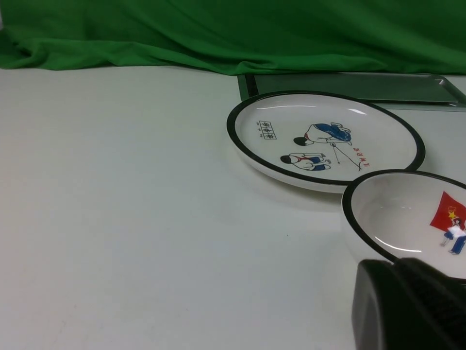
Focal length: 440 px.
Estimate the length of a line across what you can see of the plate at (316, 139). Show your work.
Real span ≈ 18.6 cm
Edge pixels: (226, 126), (423, 158)
Span in pixels = √((423 − 226)² + (158 − 126)²) = 200 px
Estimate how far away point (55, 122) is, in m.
0.467
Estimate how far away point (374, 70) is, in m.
0.634
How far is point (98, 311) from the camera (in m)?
0.272
